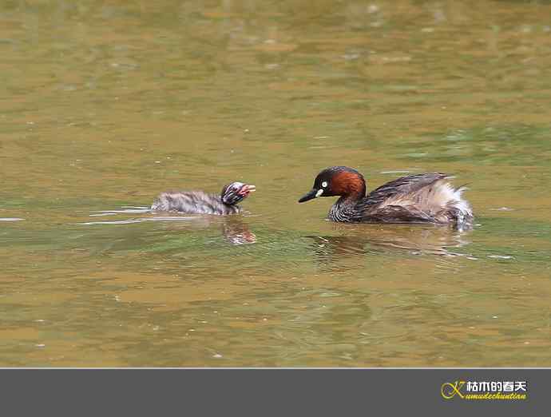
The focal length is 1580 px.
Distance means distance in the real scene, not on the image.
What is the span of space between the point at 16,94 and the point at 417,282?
8.40 meters

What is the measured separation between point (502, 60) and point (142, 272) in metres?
9.87

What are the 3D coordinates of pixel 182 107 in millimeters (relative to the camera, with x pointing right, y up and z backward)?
(-948, 1029, -16094)

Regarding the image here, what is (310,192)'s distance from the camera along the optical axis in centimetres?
1177

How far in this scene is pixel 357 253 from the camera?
10.4 meters

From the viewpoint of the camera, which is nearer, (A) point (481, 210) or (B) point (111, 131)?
(A) point (481, 210)

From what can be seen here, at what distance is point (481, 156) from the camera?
44.1ft

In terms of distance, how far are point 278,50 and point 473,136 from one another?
5383mm

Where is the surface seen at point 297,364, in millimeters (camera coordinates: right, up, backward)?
(107, -764, -7727)

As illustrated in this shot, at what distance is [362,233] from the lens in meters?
11.1

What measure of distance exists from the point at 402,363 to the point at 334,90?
931cm

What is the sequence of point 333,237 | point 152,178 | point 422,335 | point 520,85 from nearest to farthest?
1. point 422,335
2. point 333,237
3. point 152,178
4. point 520,85

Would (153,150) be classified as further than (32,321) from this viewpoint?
Yes

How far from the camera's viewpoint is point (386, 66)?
18391 mm

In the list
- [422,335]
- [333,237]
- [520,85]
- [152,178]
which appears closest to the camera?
[422,335]

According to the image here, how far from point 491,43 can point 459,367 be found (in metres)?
12.6

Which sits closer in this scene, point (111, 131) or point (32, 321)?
point (32, 321)

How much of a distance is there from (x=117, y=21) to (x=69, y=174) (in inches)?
352

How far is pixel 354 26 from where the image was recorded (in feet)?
69.7

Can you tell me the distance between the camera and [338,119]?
15.2 m

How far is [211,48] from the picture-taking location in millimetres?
19469

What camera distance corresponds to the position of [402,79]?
1761cm

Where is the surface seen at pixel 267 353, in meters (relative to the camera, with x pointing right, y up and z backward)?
(-0.04, -0.73, -7.93)
